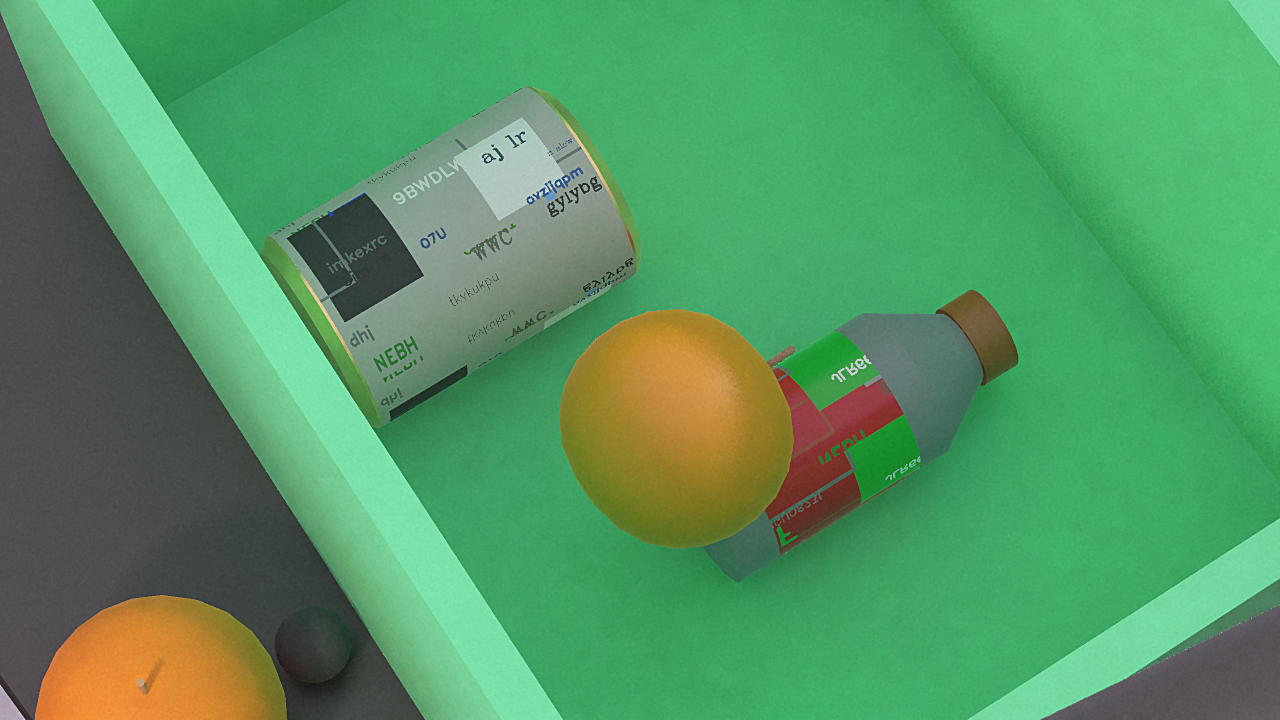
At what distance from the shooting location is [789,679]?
110.2 cm

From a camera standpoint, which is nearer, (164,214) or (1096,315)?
(164,214)

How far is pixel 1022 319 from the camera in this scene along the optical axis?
1.146m

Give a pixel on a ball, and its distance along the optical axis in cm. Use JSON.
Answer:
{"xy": [313, 644], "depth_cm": 108.4}

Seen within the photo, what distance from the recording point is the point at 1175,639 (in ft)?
2.892

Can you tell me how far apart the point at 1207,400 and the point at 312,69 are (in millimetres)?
336

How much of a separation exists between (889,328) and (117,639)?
0.885ft

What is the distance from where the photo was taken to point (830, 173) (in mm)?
1165

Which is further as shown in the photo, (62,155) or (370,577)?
(62,155)

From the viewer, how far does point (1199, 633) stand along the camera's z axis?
0.887 meters

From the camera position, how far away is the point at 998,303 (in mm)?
1148

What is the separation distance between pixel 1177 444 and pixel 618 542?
194 millimetres

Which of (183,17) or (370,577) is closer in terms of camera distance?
(370,577)

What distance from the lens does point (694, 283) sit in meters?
1.151

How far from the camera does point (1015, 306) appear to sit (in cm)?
114.8

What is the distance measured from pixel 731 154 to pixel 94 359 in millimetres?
234

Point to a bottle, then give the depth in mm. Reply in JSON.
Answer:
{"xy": [870, 416], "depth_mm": 1078}

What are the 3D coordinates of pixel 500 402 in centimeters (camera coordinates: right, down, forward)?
(-4.8, 1.5, 113.6)

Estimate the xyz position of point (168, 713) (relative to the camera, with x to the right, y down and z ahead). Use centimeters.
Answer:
(-14.6, 11.0, 102.7)
